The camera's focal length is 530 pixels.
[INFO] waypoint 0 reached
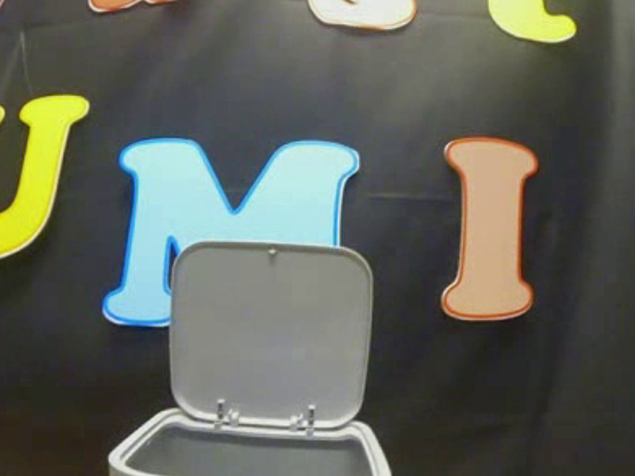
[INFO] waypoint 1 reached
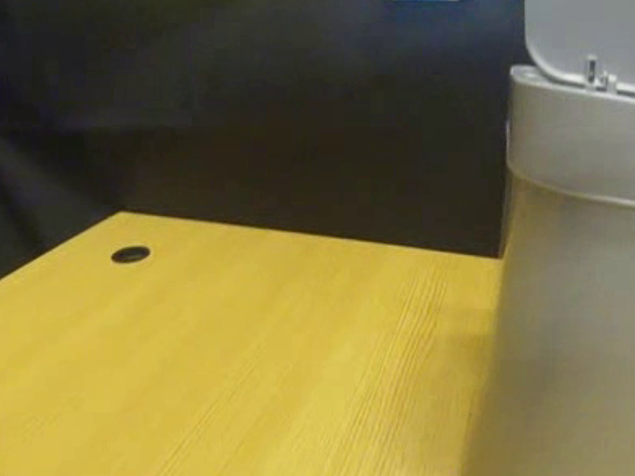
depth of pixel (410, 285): 592 millimetres.
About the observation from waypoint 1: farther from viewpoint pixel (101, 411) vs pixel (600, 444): Pixel (101, 411).
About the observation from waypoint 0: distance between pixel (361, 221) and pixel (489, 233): 190 millimetres.
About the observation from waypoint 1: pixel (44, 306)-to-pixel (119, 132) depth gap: 188 millimetres.
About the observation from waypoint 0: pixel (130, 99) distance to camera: 743 millimetres.
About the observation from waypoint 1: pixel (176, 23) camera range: 630 millimetres.
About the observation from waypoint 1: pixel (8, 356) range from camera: 449 millimetres.
